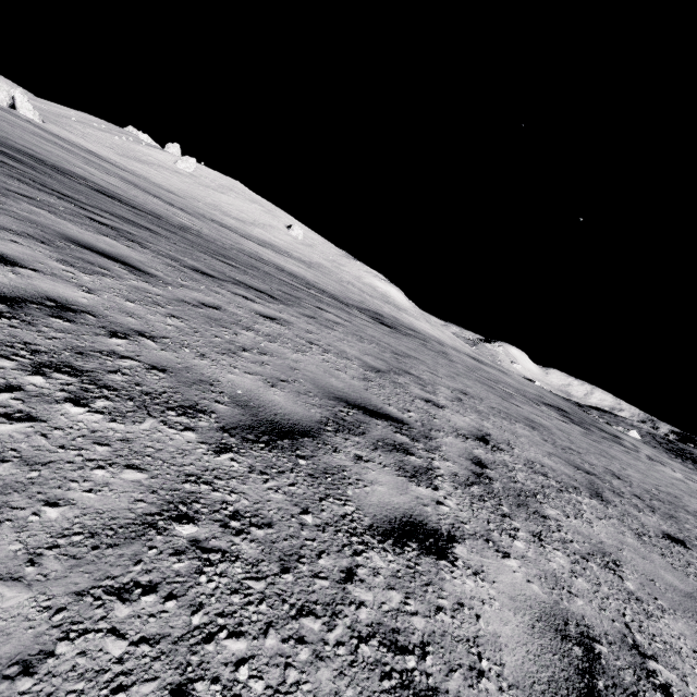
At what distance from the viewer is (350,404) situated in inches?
153

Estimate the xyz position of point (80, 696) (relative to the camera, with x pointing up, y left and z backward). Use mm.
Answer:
(-842, 650, -843)

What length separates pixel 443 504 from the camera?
271 cm

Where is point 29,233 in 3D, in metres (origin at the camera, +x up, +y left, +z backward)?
(1.35, 3.73, -4.09)

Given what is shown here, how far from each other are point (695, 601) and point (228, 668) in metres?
4.62

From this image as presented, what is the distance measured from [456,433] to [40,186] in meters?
9.84

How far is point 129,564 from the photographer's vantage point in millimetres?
1181

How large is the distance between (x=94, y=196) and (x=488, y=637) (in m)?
13.7

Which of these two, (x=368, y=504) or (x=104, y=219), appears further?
(x=104, y=219)

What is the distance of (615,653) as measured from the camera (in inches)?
79.0

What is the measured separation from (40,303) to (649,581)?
5784 mm

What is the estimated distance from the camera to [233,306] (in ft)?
18.7

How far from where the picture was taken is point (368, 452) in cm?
295

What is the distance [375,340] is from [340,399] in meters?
7.18

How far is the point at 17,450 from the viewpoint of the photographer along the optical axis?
138 cm

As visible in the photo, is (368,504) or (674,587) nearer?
(368,504)

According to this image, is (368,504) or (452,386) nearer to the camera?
(368,504)

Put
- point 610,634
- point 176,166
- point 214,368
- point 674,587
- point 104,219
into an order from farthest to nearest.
point 176,166 > point 104,219 > point 674,587 > point 214,368 > point 610,634

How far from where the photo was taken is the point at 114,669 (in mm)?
919

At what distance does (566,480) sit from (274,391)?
5065 mm

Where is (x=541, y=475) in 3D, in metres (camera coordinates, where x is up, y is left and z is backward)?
(-1.85, -2.83, -5.09)

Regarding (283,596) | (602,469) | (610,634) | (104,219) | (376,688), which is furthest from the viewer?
(602,469)

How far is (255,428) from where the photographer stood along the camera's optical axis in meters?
2.42
